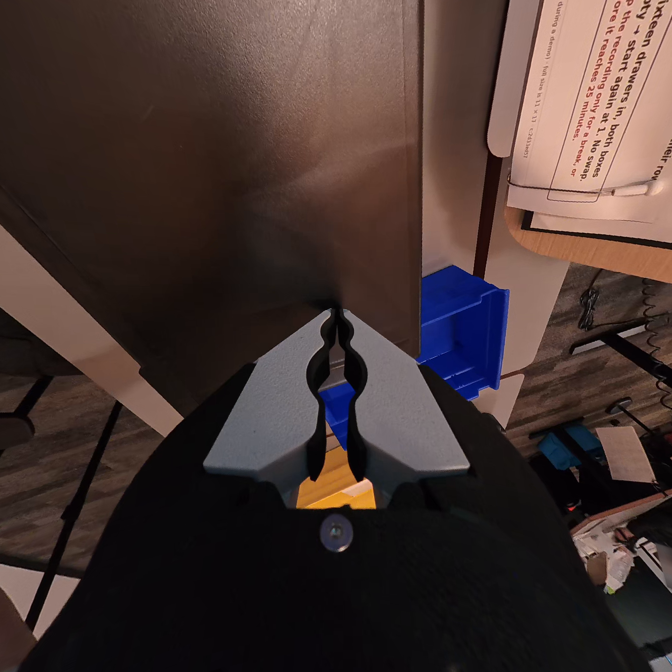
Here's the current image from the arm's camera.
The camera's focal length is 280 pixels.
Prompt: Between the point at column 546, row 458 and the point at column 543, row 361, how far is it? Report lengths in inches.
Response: 71.8 inches

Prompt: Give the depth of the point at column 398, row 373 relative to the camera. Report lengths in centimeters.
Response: 9.1 centimeters

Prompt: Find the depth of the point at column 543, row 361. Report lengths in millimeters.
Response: 1985 millimeters

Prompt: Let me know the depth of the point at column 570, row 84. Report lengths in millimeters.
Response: 194 millimeters

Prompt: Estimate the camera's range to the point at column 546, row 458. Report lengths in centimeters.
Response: 309.7 centimeters

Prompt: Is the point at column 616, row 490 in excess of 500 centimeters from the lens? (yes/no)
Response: No

